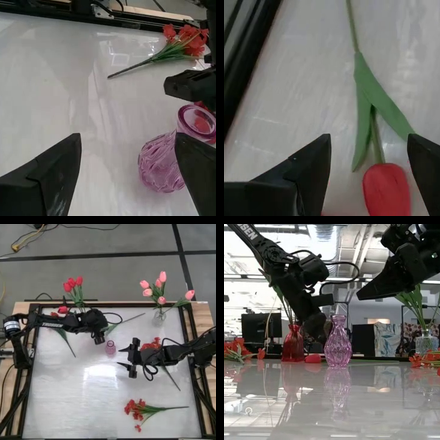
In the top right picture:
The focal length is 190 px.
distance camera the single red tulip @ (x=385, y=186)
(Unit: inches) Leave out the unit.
5.3
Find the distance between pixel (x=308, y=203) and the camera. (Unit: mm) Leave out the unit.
70
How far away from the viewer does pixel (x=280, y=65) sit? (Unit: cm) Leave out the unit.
22.0
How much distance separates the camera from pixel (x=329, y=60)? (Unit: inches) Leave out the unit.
7.8
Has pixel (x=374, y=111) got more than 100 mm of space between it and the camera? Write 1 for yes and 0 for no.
1
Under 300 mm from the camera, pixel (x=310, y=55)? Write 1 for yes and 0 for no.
1
